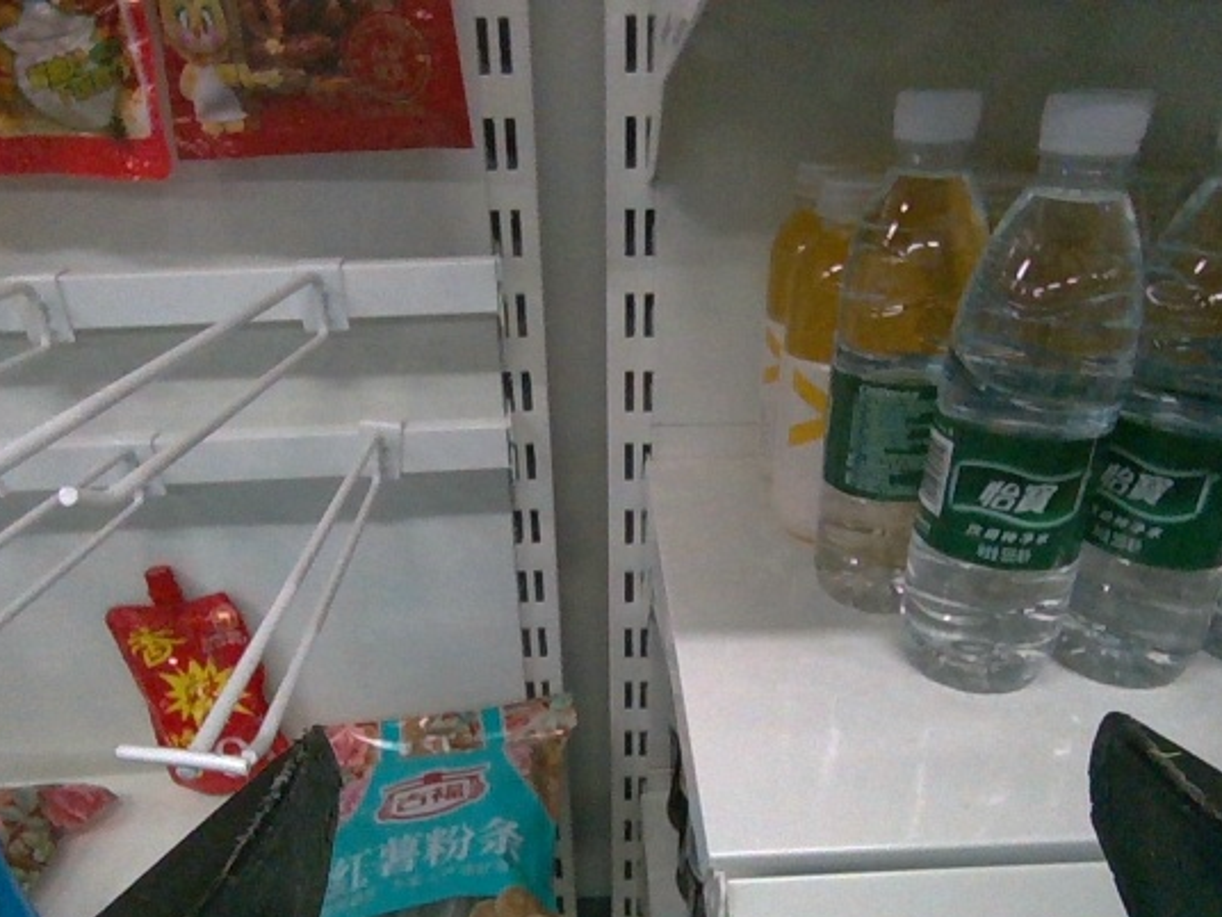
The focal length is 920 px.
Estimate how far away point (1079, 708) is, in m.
0.38
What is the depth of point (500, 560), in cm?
64.0
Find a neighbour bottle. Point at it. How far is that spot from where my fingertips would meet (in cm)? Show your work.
Where the fingertips would meet: pixel (707, 782), depth ≈ 10.0 cm
Neighbour bottle: pixel (1045, 336), depth ≈ 31.5 cm
Forward = object depth − fingertip depth = 31.5 − 10.0 = 21.5 cm
Right of the fingertips ≈ 13.5 cm
Down from the fingertips ≈ -10.5 cm
Straight-line distance = √(forward² + right² + down²) = √(21.5² + 13.5² + (-10.5)²) = 27.5 cm
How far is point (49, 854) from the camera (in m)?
0.58
